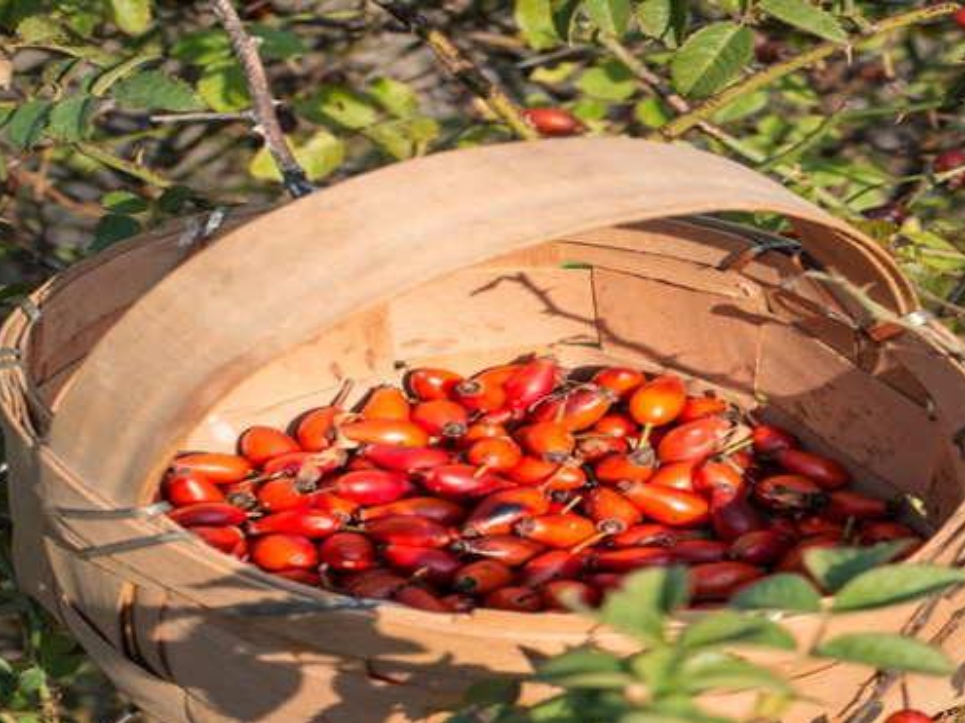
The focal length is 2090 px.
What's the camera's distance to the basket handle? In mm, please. 473
